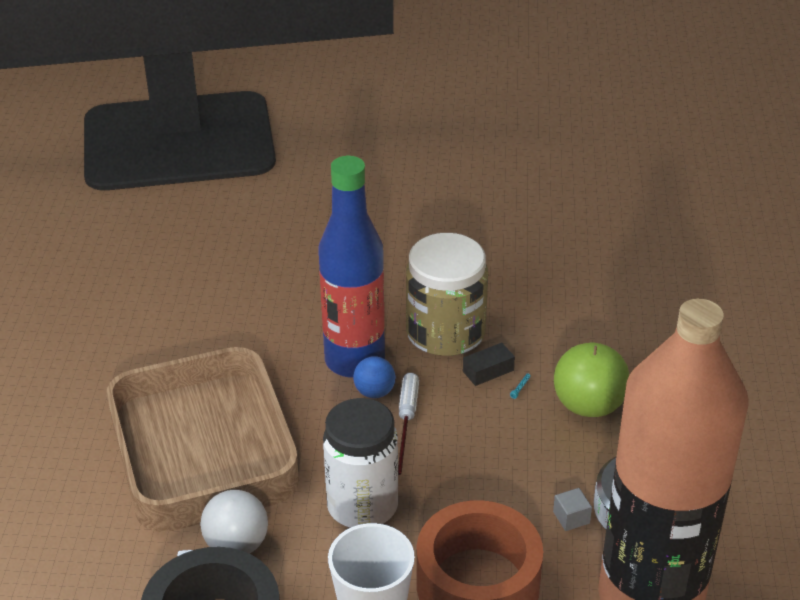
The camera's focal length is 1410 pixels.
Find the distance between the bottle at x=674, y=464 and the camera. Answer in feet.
Its depth is about 3.3 ft.
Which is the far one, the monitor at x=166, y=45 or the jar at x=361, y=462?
The monitor.
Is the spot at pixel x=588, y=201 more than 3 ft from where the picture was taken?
yep
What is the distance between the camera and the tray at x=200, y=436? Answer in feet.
Maybe 4.3 ft.
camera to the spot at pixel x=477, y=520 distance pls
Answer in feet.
Approximately 3.9 ft.
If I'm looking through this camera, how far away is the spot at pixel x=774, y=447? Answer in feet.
4.3 ft or so.
